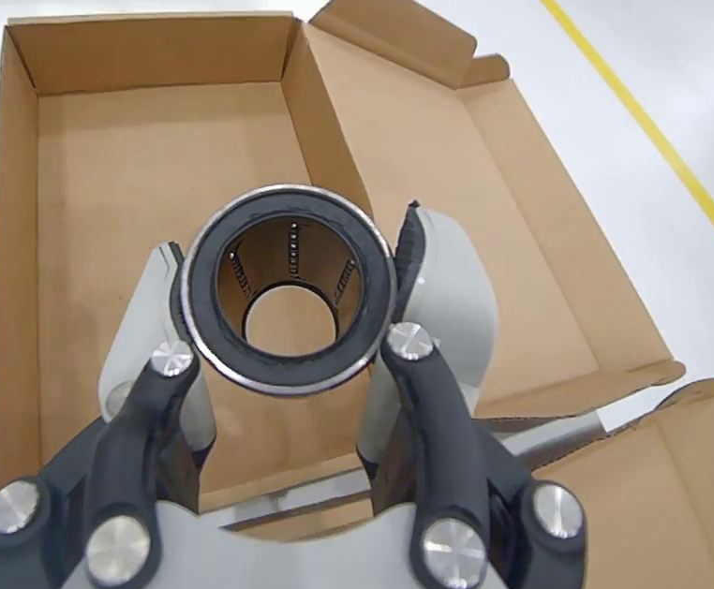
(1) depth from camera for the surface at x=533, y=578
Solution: 2.7 inches
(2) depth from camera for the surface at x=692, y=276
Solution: 54.2 inches
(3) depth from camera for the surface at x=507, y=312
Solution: 12.9 inches
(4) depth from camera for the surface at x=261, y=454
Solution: 10.8 inches
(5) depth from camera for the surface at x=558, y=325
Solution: 14.7 inches
